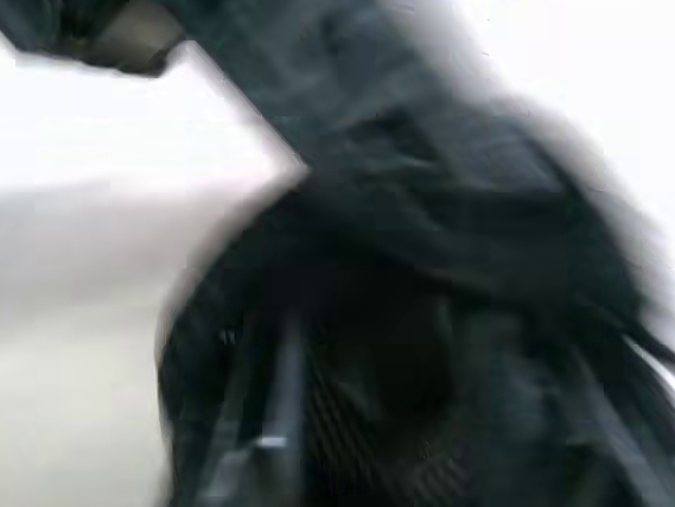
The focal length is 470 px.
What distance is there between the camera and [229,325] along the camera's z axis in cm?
7.4

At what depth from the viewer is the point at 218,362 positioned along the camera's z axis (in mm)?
73

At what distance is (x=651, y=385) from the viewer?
6.4 centimetres

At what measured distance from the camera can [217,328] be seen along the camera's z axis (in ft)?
0.245

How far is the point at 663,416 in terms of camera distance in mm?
62
